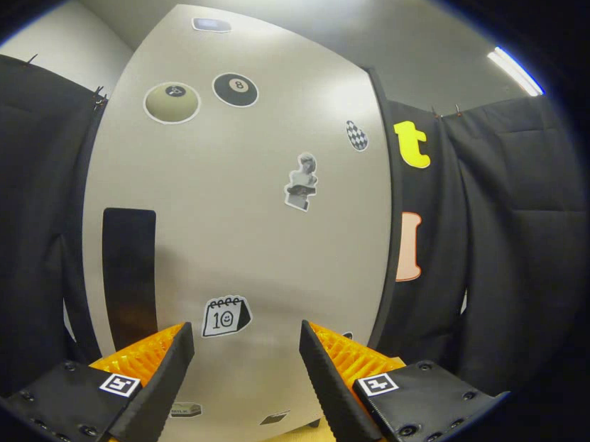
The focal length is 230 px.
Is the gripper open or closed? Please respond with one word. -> Open
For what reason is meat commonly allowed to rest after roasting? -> Resting allows the meat to retain more of its juices when it is carved.
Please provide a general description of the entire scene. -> A gripper with two black and orange fingers faces a large pale panel decorated with several flat, sticker-like pictures, including an eight ball and a calendar page. Black fabric hangs on both sides, and a bright yellow letter "t" is visible on the right. A lit ceiling light appears near the upper right.
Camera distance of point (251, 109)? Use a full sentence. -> The camera sees point (251, 109) at a depth of 17.4 cm.
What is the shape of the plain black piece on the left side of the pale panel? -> It is a tall, narrow rectangle with rounded corners.
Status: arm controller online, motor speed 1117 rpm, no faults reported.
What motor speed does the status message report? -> 1117 rpm
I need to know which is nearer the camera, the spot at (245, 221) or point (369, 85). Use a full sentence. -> The nearer to the camera, of the spot at (245, 221) and point (369, 85), is the spot at (245, 221).
